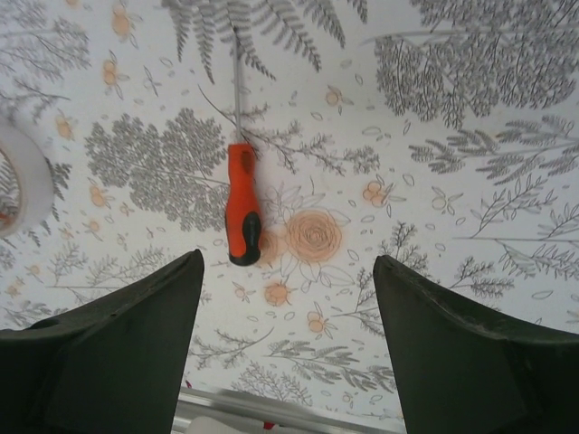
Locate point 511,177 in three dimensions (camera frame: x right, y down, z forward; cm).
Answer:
(13.1, -2.3, 21.1)

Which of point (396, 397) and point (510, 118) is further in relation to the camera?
point (396, 397)

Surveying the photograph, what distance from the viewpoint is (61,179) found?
292 millimetres

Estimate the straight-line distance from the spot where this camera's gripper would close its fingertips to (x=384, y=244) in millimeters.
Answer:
112

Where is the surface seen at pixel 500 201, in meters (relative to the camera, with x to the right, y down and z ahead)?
(0.128, -0.009, 0.216)

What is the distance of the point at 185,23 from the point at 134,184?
123mm

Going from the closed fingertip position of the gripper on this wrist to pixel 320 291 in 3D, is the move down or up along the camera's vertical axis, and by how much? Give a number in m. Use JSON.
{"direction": "down", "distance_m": 0.037}

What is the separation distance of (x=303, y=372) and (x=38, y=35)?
327 mm

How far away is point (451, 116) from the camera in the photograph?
0.209m

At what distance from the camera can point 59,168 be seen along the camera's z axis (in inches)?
11.42

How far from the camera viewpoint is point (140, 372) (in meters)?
0.090

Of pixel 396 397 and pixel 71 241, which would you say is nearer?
pixel 396 397

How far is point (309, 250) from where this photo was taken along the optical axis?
0.836 ft

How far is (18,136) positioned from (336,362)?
1.014 feet

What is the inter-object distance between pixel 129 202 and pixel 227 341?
0.138 metres

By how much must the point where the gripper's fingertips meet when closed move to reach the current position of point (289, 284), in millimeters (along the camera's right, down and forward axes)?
(1, 32, 117)

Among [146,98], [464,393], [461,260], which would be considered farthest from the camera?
[146,98]

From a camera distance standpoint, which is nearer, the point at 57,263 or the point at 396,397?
the point at 396,397

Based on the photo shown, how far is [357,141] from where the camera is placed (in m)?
0.227

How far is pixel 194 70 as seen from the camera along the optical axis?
0.240m

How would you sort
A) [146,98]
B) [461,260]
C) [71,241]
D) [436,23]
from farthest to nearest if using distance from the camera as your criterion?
1. [71,241]
2. [146,98]
3. [461,260]
4. [436,23]

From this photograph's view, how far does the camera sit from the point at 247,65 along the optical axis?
0.756 ft

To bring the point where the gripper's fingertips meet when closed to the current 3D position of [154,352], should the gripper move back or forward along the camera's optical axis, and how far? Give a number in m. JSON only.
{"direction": "back", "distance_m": 0.051}

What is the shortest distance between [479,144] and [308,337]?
0.592 ft

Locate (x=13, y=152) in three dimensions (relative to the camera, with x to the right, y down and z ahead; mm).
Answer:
(-213, -48, 269)

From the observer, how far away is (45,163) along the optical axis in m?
0.290

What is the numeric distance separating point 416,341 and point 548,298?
18.1 centimetres
